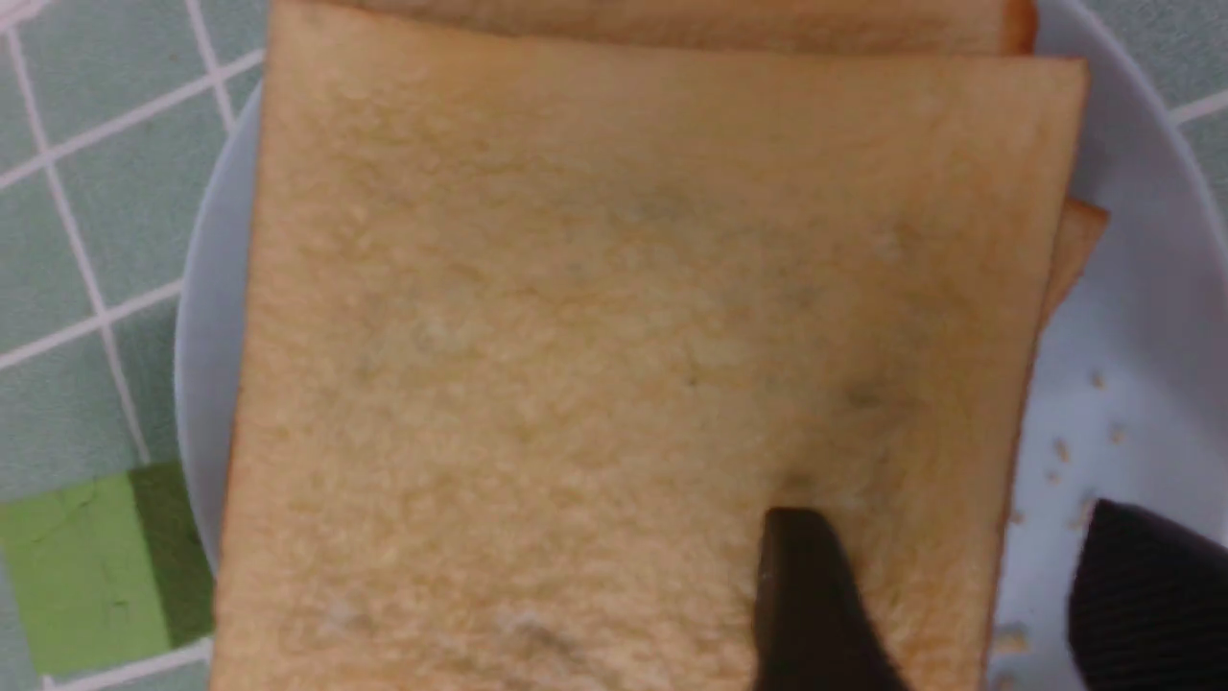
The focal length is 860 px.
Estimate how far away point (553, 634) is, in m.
0.114
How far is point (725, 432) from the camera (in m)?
0.110
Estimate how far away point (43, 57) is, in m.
0.202
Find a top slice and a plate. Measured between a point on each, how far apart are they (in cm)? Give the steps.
Top slice: at (624, 337), depth ~ 11.1 cm
Plate: at (1132, 317), depth ~ 13.9 cm
Offset in the image plane ~ 8.1 cm
Depth offset = 13.9 - 11.1 = 2.8 cm
Straight-line distance = sqrt(offset in the image plane**2 + depth offset**2) = sqrt(8.1**2 + 2.8**2) = 8.6 cm
